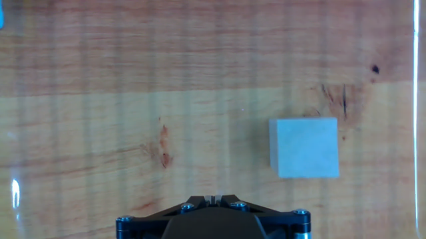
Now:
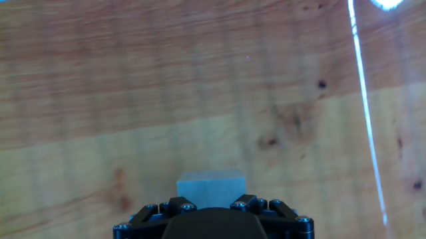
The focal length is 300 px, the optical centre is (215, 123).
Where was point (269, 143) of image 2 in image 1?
hidden
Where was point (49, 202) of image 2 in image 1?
[100, 147]
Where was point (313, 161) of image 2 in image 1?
[354, 144]
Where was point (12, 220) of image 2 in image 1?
[64, 159]
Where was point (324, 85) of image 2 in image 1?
[377, 70]
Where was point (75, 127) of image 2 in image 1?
[132, 81]
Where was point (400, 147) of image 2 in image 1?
out of view
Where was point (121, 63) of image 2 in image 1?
[181, 25]
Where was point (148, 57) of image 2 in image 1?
[207, 22]
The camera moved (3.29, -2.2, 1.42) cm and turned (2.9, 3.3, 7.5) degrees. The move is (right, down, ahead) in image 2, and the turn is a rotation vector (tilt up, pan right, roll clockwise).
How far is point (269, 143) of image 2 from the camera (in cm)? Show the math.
Match in image 1: hidden, so can't triangulate
Depth by eye ≈ 35.1 cm
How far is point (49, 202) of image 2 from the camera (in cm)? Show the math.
Match in image 1: (100, 147)
Lens distortion: small
Corrected for the turn = (100, 147) rotated by (-2.9, -3.3, -7.5) degrees = (84, 180)
Disparity in x = 84 - 49 = 35 px
Pixels from centre = 84 - 215 = -131 px
Depth = (focal length · move right - pixels from centre · move ahead) / disparity = (300 · 3.29 - (-131) · 1.42) / 35 = (987 - (-186.02)) / 35 = 1173.02 / 35 = 33.5 cm
